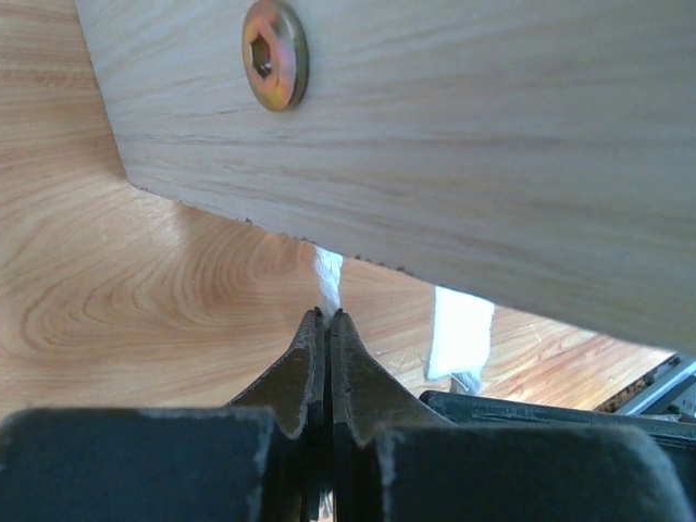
[request] What is the true 3D distance from point <297, 409> to point <656, 362> in millimetres?
[reply] Close to 481 mm.
[request] please estimate depth for point <297, 409>
Measure in millimetres.
[reply] I'd estimate 75 mm.
[request] Which is farther from the spot the photo was taken from, point <656, 362> or point <8, 475>?
[reply] Point <656, 362> is the farther one.
[request] Between point <159, 51> and point <25, 401>, how much farther out is the latter in millimetres?
[reply] 37 mm.
